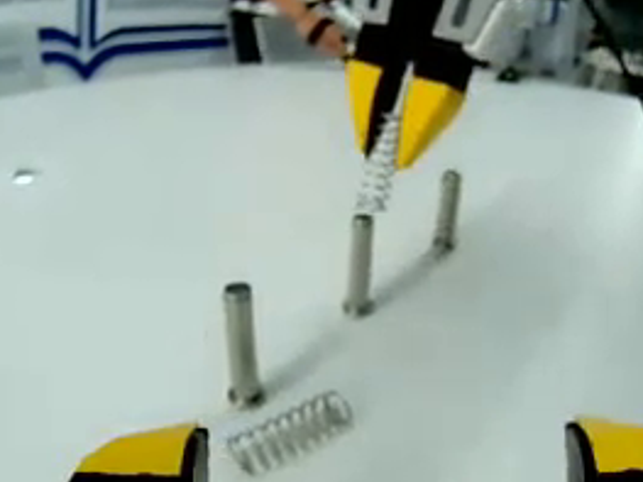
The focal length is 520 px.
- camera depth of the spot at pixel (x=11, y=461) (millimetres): 173
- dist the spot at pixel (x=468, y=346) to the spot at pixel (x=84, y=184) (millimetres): 380
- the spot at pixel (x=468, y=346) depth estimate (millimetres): 265
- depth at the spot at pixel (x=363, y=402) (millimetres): 227
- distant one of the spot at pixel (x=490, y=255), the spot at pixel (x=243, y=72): spot at pixel (x=243, y=72)
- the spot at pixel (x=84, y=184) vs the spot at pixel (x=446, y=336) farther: spot at pixel (x=84, y=184)
